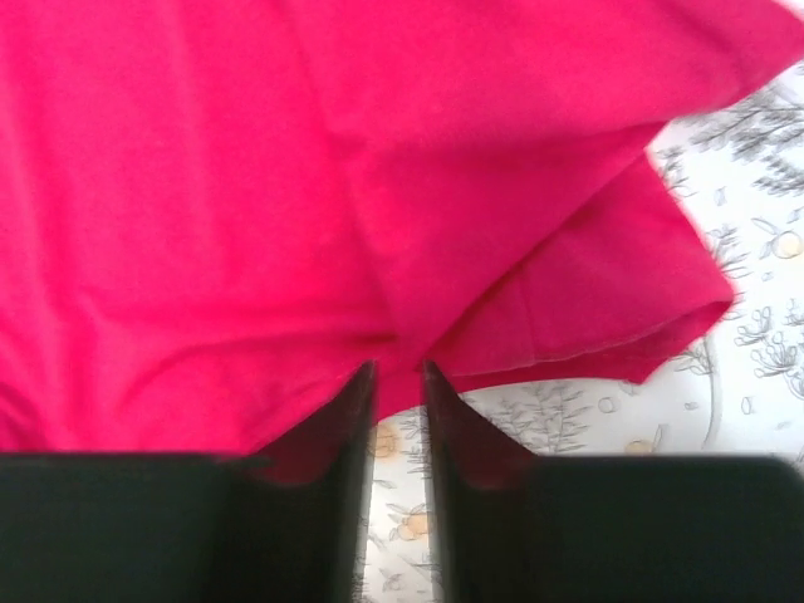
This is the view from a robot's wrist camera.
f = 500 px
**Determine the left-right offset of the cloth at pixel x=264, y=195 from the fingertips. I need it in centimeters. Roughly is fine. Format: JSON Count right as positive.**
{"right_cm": -5}

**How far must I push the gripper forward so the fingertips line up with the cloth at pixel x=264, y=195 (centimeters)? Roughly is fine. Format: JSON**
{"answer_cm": 7}

